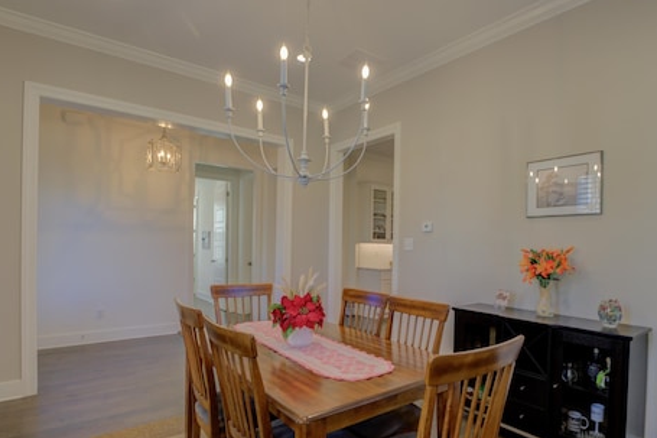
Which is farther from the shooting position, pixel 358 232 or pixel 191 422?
pixel 358 232

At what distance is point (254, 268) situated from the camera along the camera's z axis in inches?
249

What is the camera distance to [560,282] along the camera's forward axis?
2.42m

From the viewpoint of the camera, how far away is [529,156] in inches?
106

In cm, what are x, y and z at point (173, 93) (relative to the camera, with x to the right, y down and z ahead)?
(-140, -114, 399)

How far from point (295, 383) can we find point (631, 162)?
2.25 metres

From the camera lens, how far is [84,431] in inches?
104

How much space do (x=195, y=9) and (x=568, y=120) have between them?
270 cm

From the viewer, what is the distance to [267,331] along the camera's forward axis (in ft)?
7.48

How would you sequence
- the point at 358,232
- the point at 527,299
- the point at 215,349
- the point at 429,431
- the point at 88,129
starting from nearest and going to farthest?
1. the point at 429,431
2. the point at 215,349
3. the point at 527,299
4. the point at 88,129
5. the point at 358,232

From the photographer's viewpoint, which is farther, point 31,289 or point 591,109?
point 31,289

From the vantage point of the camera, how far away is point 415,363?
5.56 feet

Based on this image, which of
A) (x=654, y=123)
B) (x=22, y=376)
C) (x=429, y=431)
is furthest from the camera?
(x=22, y=376)

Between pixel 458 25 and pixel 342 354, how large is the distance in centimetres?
256

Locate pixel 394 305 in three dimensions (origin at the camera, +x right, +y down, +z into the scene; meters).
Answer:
(0.40, 0.52, 2.27)

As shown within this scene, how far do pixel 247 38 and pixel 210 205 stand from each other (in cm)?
478

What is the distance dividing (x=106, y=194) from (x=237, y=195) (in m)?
2.11

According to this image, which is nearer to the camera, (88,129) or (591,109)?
(591,109)

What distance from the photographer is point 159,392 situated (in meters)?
3.28

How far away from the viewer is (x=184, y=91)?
13.3ft

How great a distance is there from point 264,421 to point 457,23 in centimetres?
295

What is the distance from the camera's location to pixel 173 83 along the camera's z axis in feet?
13.1

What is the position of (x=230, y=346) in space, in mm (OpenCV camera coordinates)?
(-330, 444, 1381)
